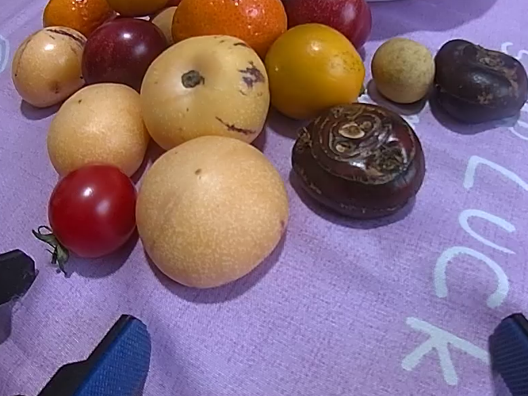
<question>Measure the width of the dark brown fruit at x=359, y=160 from the image. Tell me briefly.</question>
<answer>Approximately 39 mm.</answer>
<question>Does the pale yellow fruit at x=212, y=209 have a width larger than 32 mm? Yes or no?</question>
<answer>yes</answer>
<question>closer to camera: the small tan fruit at x=404, y=68 or the pale yellow fruit at x=212, y=209? Tell me briefly.</question>
<answer>It looks like the pale yellow fruit is nearer.</answer>
